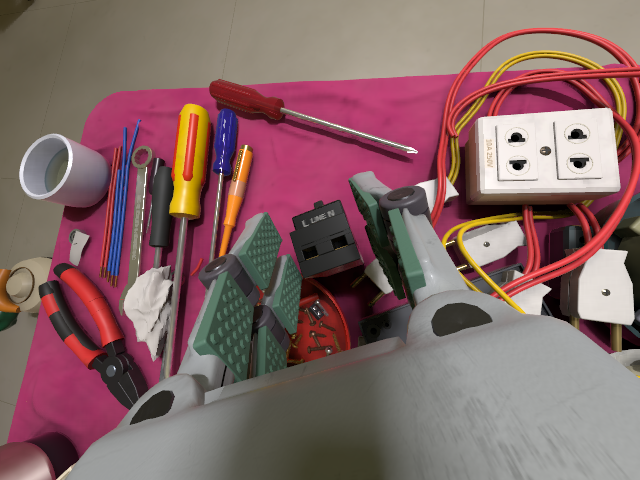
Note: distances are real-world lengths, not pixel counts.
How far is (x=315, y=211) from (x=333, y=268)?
0.040 metres

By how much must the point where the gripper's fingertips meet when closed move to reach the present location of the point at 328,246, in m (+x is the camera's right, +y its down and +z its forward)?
(0.002, 0.000, 0.001)

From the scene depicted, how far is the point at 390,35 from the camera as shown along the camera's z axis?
542 millimetres

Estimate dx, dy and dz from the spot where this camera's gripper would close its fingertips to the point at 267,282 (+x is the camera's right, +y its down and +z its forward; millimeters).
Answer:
(-26, 15, -22)

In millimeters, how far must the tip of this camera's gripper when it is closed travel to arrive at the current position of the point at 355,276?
75

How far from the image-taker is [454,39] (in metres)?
0.511

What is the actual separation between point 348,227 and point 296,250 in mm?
31

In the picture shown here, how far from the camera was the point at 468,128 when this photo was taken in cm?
19.1

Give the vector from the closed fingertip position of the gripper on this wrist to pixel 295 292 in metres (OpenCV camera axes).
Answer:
(-0.016, 0.026, 0.006)

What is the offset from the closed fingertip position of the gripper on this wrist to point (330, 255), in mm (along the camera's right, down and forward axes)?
(3, 5, 0)

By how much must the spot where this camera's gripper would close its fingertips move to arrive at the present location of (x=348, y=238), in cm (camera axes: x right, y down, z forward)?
(1.3, -0.4, -0.1)

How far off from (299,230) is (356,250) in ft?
0.110

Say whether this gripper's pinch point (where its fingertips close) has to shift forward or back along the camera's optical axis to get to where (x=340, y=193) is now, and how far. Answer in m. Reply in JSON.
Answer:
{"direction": "forward", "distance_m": 0.076}

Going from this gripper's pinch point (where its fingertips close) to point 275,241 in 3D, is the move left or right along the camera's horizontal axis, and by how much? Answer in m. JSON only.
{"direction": "left", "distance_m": 0.027}

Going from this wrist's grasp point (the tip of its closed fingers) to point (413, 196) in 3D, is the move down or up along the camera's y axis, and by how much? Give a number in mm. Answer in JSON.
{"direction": "up", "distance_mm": 18}

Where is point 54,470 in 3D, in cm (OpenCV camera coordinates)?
(-22.5, 19.5, 20.4)

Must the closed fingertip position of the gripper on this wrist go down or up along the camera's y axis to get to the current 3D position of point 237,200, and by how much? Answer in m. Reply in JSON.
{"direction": "up", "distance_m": 0.039}

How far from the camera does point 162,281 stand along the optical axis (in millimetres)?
209

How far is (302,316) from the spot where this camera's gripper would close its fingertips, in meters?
0.090

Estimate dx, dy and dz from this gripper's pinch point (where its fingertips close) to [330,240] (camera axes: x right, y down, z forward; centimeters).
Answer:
(0.3, -0.3, 0.1)
